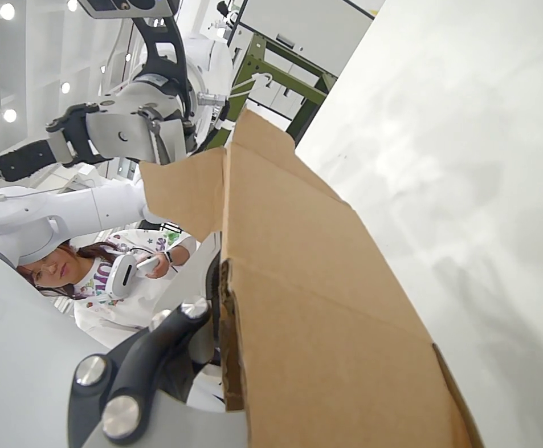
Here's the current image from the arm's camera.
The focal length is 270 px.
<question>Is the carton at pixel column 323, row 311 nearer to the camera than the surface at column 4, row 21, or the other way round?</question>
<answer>The carton at pixel column 323, row 311 is in front.</answer>
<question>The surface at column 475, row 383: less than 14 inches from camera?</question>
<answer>yep</answer>
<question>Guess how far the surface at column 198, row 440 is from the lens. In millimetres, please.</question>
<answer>It's 53 millimetres away.</answer>
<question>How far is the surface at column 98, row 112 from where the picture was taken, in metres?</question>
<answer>0.189 metres, roughly.</answer>
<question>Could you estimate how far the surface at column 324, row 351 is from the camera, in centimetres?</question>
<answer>Approximately 6.7 centimetres.</answer>
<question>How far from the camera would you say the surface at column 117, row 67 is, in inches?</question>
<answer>It's 205.1 inches away.</answer>
